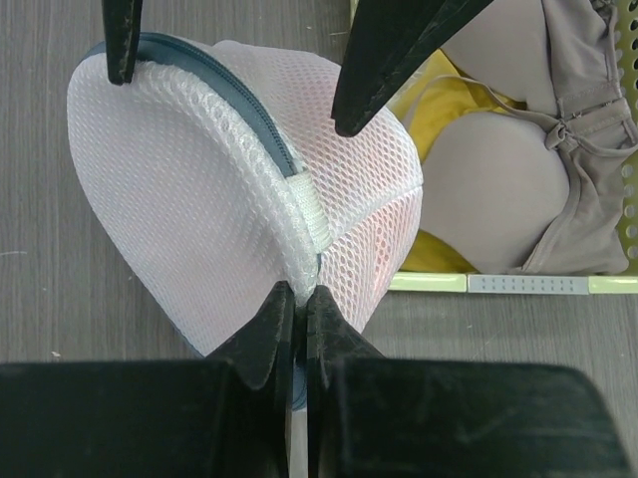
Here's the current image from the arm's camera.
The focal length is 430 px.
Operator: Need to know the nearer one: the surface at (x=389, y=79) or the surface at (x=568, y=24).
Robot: The surface at (x=389, y=79)
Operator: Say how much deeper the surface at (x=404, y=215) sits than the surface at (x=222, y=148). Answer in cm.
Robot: 6.4 cm
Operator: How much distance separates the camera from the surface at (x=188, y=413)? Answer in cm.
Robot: 3.1 cm
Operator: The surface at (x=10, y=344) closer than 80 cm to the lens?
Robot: Yes
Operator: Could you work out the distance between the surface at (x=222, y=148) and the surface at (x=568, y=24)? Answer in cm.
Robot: 31.7 cm
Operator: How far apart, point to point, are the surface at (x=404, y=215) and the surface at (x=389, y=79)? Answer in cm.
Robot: 6.8 cm
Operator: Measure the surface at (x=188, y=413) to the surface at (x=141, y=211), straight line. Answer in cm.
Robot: 16.6 cm
